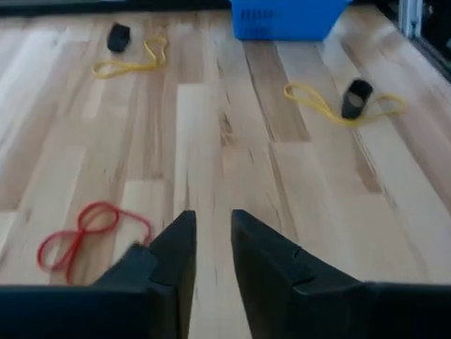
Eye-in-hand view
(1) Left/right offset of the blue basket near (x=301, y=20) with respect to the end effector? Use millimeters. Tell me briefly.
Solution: My estimate is 135 mm right.
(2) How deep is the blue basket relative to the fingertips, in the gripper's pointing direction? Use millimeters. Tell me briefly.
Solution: 342 mm more.
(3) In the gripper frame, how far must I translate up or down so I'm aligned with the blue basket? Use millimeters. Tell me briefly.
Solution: Approximately 107 mm up.
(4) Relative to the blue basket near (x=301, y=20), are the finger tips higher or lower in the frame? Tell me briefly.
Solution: In the frame, the finger tips appear lower than the blue basket near (x=301, y=20).
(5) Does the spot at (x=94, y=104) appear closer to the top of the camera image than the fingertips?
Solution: Yes.
